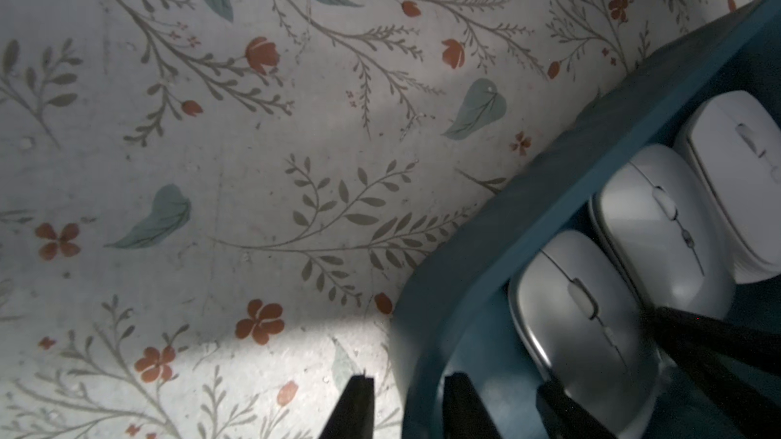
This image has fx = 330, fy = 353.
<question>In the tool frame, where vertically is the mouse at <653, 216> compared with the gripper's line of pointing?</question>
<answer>Up: 2 cm.</answer>
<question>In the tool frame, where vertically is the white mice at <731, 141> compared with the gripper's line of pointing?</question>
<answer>Up: 4 cm.</answer>
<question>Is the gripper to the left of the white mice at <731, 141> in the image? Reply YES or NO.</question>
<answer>YES.</answer>
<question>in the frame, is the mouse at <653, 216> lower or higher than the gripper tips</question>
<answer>Higher.</answer>
